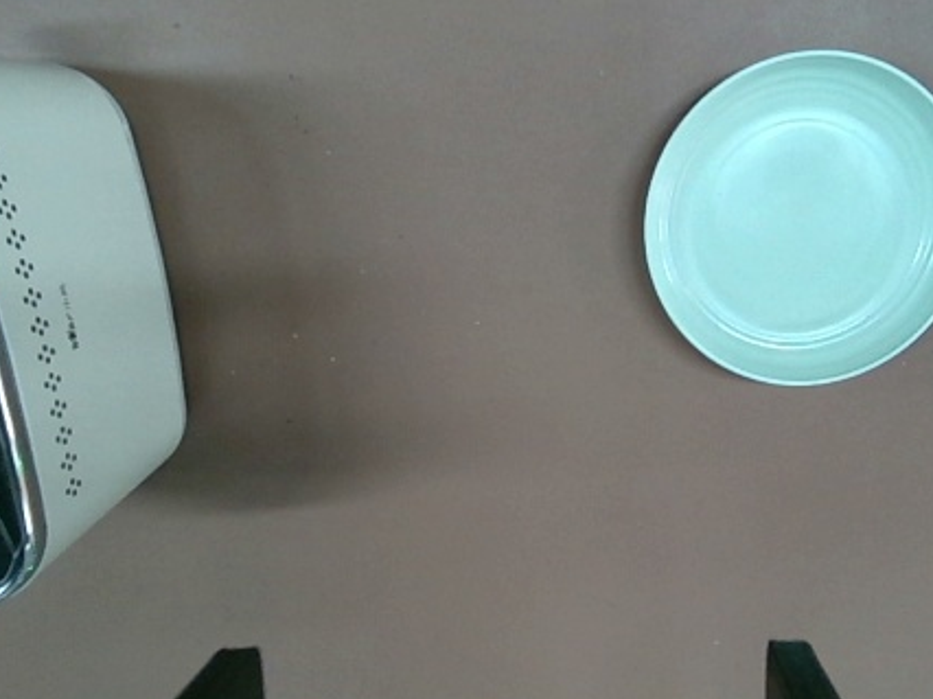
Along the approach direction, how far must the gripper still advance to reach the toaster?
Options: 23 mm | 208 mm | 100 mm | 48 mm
208 mm
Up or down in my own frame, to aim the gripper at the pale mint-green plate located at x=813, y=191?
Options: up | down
up
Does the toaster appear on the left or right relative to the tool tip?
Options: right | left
left
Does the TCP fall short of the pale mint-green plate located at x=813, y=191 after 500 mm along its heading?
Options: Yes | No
No
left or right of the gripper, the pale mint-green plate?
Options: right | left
right
